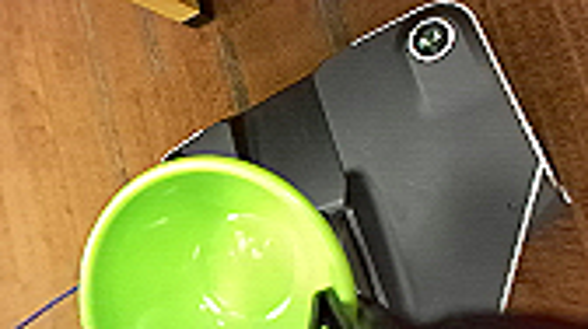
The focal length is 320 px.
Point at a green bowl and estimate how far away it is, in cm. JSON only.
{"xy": [211, 253], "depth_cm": 16.8}
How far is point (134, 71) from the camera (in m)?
1.129
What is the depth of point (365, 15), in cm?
74.0
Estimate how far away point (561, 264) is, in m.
0.577
